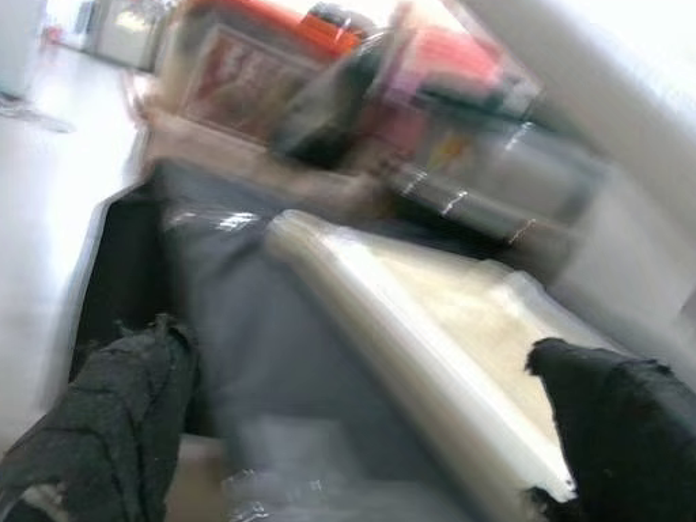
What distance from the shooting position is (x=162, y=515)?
78mm

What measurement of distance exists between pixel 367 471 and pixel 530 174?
0.745 meters

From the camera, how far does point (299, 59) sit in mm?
1114

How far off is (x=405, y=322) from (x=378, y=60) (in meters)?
0.900

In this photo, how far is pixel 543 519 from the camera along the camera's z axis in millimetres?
87

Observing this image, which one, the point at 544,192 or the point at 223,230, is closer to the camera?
the point at 223,230

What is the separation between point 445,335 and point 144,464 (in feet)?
1.533

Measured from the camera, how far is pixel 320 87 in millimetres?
1150

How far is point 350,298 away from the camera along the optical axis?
1.672 feet

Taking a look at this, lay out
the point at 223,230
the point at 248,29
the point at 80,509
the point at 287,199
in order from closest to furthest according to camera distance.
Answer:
the point at 80,509
the point at 223,230
the point at 287,199
the point at 248,29

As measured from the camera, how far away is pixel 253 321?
43.2 cm

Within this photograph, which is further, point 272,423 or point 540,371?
point 272,423

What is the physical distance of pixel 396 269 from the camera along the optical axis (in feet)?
2.057

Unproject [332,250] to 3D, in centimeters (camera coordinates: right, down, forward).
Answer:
(-1.7, -1.0, 56.2)

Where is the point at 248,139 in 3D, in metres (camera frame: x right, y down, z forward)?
(-0.206, -0.249, 1.131)

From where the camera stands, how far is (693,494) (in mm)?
64

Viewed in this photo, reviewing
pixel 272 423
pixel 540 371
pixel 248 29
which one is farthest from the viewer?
pixel 248 29

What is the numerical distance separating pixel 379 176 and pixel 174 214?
0.566 m

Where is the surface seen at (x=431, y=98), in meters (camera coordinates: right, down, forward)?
(0.159, -0.310, 1.066)

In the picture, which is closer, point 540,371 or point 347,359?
point 540,371

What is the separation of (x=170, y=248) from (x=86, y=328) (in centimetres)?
40.0

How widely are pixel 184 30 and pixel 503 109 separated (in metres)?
0.622

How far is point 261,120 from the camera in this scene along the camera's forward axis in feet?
3.694
